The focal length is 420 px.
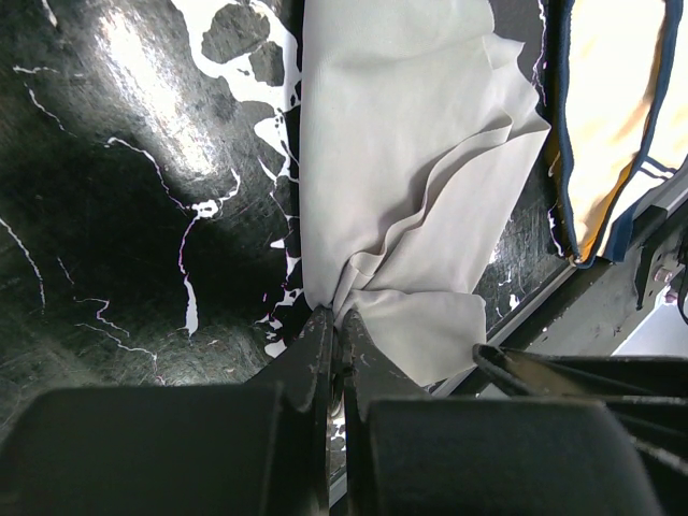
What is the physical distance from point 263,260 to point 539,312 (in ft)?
0.692

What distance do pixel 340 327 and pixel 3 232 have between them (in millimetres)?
85

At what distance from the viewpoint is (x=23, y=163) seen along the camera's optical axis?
86 mm

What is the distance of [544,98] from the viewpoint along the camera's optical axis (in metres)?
0.172

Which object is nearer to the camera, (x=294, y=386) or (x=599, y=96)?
(x=294, y=386)

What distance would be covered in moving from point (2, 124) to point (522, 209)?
191mm

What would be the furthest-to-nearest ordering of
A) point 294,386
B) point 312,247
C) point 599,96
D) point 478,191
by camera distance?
point 599,96, point 478,191, point 312,247, point 294,386

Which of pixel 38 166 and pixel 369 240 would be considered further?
pixel 369 240

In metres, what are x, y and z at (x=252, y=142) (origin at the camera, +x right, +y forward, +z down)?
(-0.025, 0.111, -0.032)

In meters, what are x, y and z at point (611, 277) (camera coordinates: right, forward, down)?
(0.186, 0.291, 0.011)

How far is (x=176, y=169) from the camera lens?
0.103 m

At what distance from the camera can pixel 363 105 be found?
124 millimetres

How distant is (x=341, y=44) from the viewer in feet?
0.356

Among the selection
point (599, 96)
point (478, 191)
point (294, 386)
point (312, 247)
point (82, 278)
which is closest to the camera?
point (294, 386)

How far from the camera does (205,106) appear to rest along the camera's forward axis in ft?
0.332

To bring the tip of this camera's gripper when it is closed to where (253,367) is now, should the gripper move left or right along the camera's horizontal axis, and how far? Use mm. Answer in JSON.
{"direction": "left", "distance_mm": 30}

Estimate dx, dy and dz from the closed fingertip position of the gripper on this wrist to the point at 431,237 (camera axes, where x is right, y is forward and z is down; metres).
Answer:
(0.035, 0.010, -0.029)

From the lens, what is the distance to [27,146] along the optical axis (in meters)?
0.085

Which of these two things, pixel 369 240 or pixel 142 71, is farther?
pixel 369 240

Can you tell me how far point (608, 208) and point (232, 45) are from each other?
8.76 inches

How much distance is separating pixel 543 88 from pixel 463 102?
49 millimetres

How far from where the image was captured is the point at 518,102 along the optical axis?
160 mm

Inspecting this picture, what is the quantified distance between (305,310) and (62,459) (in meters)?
0.117

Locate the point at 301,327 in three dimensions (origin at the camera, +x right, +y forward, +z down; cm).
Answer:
(-1.6, 14.9, 2.3)

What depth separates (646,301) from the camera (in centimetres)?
34.6

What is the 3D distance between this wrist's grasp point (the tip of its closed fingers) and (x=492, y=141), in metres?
0.087

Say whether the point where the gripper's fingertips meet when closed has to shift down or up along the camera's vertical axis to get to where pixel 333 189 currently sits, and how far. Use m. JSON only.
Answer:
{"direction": "up", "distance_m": 0.042}
